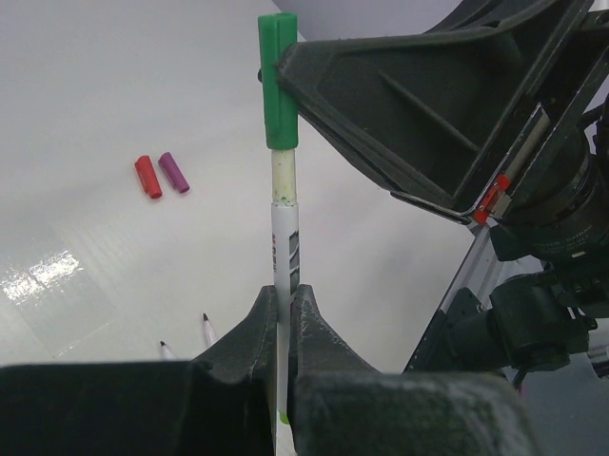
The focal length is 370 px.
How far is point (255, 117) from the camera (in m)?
0.470
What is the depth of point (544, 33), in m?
0.137
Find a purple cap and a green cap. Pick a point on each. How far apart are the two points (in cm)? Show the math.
Purple cap: pixel (167, 163), depth ≈ 35.1 cm
Green cap: pixel (278, 28), depth ≈ 10.9 cm
Difference in the image plane ≈ 12.5 cm
Depth difference = 35.1 - 10.9 = 24.2 cm
Total distance = √(difference in the image plane² + depth difference²) = √(12.5² + 24.2²) = 27.2 cm
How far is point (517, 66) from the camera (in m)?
0.138
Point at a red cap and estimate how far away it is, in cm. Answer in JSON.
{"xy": [145, 168], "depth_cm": 33.4}
